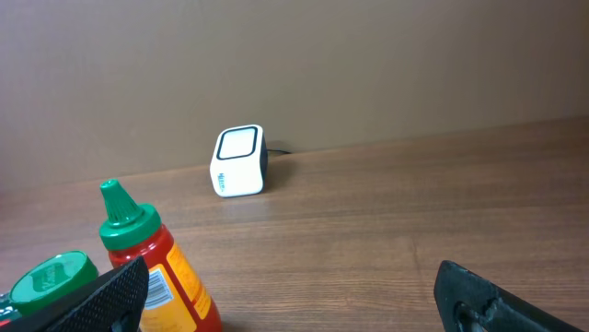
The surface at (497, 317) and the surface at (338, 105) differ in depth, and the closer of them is the surface at (497, 317).
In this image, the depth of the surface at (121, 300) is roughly 8.0 cm.
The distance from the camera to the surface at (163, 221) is 49.6 cm.
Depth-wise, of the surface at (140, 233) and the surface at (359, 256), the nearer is the surface at (140, 233).
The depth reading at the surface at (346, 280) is 31.7 cm.
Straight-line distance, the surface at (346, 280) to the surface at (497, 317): 26.5 cm.
